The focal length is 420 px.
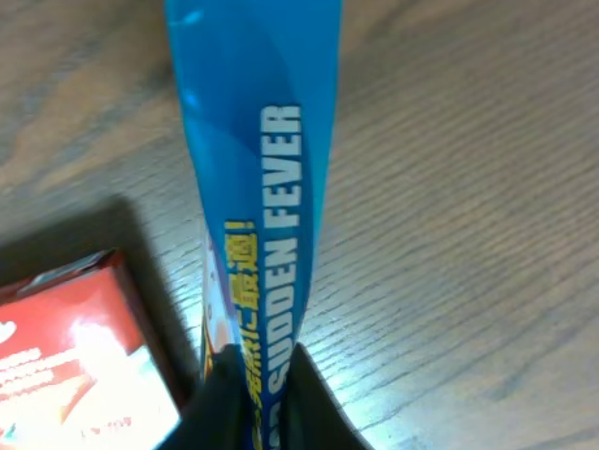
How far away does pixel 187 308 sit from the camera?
179 millimetres

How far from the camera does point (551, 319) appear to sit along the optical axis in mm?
208

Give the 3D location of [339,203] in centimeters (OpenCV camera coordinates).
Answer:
(1.6, -0.9, 17.7)

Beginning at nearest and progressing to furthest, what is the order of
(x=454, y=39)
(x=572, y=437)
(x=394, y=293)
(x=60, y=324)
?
(x=60, y=324) < (x=454, y=39) < (x=394, y=293) < (x=572, y=437)

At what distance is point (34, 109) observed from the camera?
150mm

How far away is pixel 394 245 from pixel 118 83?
129mm

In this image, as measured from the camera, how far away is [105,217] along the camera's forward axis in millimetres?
164

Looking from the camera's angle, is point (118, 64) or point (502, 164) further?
point (502, 164)

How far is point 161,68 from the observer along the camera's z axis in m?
0.153

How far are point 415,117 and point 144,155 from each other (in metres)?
0.108

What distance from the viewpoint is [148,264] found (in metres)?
0.171

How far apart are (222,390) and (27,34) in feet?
0.488

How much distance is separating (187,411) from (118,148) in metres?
0.124

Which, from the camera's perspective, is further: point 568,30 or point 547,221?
point 547,221

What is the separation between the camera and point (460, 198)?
0.185 metres

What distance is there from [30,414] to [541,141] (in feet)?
0.751

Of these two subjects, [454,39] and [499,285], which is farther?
[499,285]

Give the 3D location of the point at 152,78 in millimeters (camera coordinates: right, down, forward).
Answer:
(-55, -55, 154)

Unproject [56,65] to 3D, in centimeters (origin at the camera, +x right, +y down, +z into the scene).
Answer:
(-9.0, -5.9, 14.7)

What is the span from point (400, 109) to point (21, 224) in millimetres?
159

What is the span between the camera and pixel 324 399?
0.068m

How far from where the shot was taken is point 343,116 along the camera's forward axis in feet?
0.553

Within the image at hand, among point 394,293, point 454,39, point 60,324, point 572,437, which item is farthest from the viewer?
point 572,437
